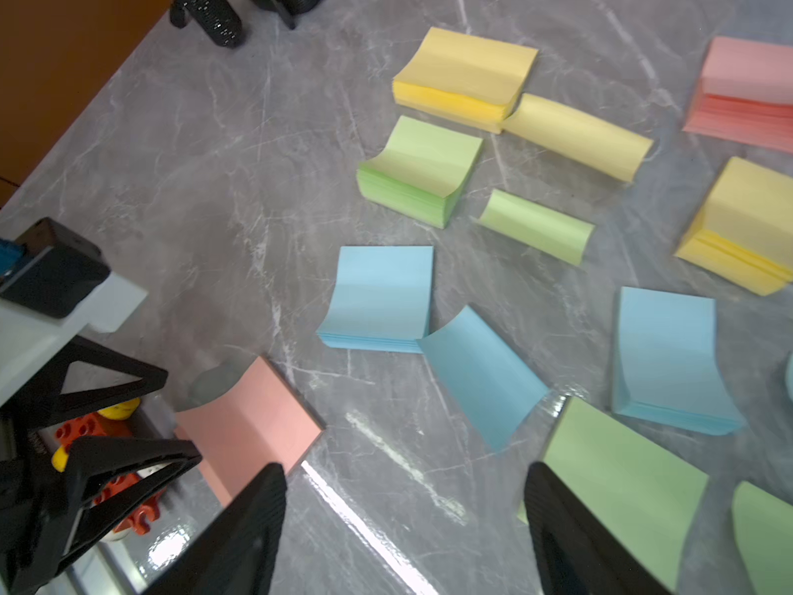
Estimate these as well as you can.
Operator: If I poke the pink page seen at (252, 428) on its right side, will it slide toward the centre of the photo?
1: no
2: yes
Robot: 1
Operator: Which would be the incorrect pick if the instruction was 'take the one on the left in this view', the blue page seen at (483, 374) or the pink page seen at (252, 428)?
1: the pink page
2: the blue page
Robot: 2
